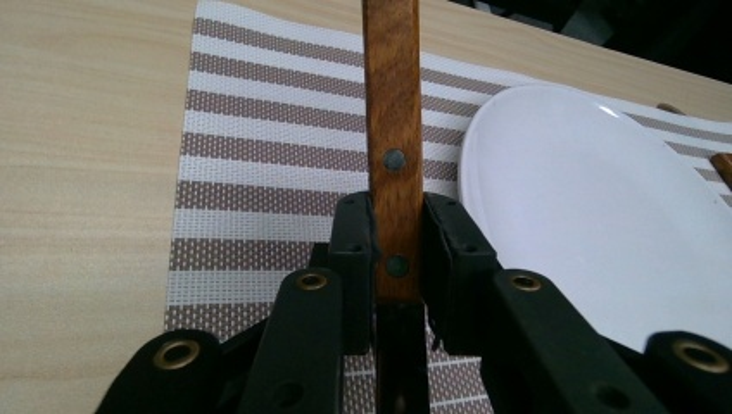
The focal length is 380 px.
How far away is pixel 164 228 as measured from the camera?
126mm

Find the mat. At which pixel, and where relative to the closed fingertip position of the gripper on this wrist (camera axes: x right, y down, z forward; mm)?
[259,156], offset (-53, -28, 39)

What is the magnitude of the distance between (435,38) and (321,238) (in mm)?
168

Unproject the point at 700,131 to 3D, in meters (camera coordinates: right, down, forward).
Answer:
(0.281, -0.064, 0.313)

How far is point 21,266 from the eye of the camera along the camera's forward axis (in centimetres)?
10.7

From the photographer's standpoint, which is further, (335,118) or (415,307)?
(335,118)

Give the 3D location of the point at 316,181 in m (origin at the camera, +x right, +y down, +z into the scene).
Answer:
(-0.020, -0.011, 0.156)

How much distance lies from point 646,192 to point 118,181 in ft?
0.905

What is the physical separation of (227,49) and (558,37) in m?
0.272

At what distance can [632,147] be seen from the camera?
23.4 cm

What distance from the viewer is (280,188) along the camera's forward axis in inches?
5.83

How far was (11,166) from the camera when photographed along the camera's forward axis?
11.9cm

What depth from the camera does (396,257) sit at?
9.4 cm

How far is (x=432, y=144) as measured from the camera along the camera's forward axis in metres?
0.191

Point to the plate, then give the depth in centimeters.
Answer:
(596, 214), 20.3 centimeters

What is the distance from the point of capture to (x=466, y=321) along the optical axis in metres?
0.079

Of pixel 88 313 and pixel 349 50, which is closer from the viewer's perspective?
pixel 88 313

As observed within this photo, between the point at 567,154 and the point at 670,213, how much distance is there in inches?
2.95

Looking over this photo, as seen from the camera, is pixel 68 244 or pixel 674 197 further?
pixel 674 197
